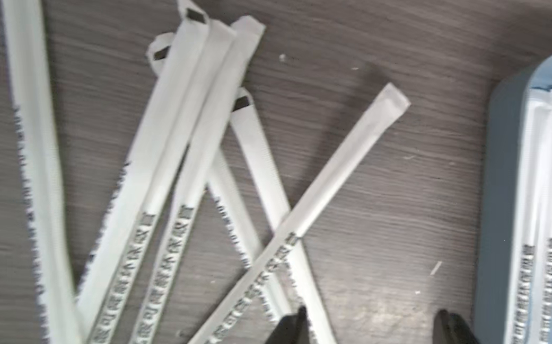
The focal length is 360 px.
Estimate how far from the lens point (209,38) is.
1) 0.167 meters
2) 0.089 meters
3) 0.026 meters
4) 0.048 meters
1
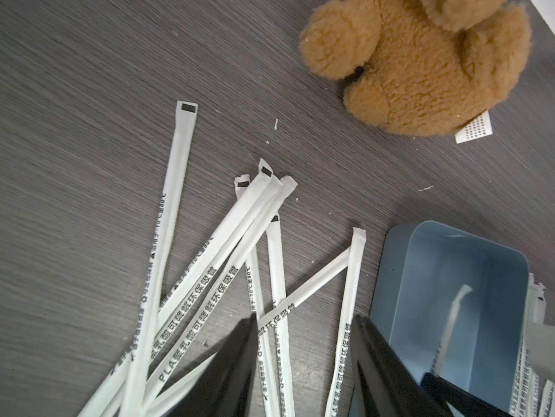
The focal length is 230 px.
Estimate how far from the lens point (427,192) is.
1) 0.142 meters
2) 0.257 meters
2
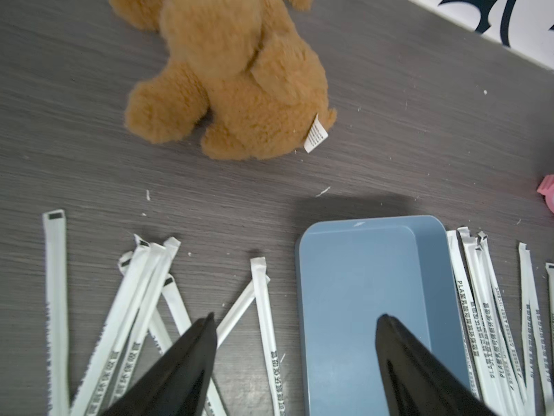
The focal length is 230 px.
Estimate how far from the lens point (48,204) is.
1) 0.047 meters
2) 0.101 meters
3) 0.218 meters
3
